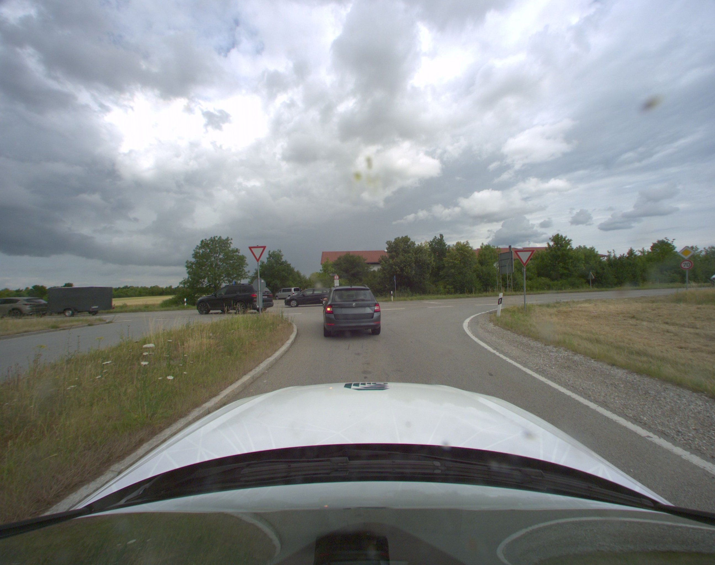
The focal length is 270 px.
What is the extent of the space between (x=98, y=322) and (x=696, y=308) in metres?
26.6

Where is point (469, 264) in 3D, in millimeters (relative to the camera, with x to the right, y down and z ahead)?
(16504, -2509, 41086)

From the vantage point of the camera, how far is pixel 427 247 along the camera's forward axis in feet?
141

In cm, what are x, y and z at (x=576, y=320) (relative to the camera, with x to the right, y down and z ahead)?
(754, 139, 942)

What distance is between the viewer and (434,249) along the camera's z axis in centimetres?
4394

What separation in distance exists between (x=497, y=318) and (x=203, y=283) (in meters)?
34.8

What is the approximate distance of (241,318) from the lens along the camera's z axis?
31.4 ft

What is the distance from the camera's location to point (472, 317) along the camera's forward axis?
430 inches

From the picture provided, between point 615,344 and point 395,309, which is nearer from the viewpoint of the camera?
point 615,344

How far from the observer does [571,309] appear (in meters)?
12.3

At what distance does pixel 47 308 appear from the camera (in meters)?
20.7

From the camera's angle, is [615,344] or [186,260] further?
[186,260]

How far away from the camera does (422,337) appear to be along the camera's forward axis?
733 centimetres

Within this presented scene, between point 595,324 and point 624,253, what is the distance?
44.8 meters

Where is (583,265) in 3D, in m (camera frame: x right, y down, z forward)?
(31.75, -2.17, 38.39)

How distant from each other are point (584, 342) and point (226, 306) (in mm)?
9842

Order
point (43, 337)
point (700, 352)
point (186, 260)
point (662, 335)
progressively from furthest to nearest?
point (186, 260) > point (43, 337) > point (662, 335) > point (700, 352)

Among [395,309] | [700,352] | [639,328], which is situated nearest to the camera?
[700,352]

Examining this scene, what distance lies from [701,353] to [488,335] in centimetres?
383

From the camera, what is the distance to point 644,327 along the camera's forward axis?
26.2 feet

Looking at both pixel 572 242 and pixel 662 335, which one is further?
pixel 572 242

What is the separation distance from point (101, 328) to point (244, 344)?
9700 millimetres

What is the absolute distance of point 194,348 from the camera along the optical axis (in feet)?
17.4
